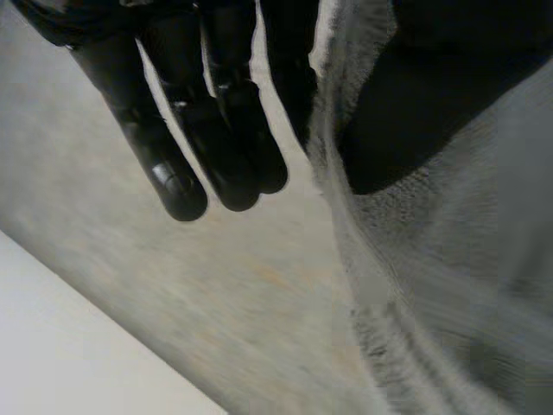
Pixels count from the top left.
ok so the surface at (284, 323) and the surface at (145, 198), which one is further away from the camera in this shot Answer: the surface at (145, 198)
What's the z-distance of the surface at (197, 377) from the camera in mm? Answer: 583 millimetres
What is the distance between the camera and the surface at (120, 293) in mm? Answer: 680 millimetres
How far is the surface at (235, 300) from me, looking through this camera in mm? Answer: 587 millimetres
